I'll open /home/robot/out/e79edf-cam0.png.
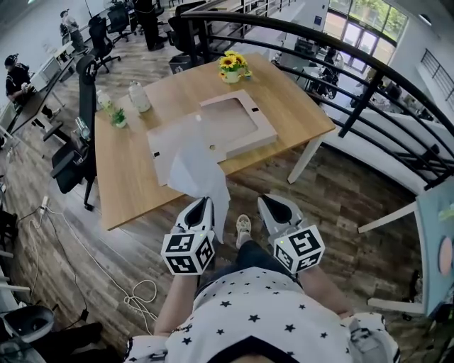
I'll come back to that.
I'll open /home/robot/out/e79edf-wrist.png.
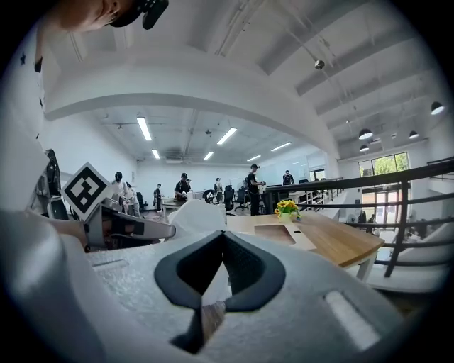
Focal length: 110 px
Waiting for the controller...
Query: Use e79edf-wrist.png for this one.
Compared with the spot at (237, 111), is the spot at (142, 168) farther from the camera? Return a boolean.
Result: True
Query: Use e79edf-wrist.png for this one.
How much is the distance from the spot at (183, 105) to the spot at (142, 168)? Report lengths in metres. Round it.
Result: 5.7 metres
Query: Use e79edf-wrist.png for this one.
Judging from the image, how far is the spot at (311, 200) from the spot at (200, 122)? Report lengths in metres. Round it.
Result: 4.3 metres
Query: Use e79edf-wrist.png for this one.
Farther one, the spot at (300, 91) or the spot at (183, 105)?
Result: The spot at (300, 91)
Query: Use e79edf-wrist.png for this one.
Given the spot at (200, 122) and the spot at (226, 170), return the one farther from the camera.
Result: The spot at (226, 170)
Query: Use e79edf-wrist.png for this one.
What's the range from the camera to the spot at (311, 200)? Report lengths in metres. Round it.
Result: 2.5 metres
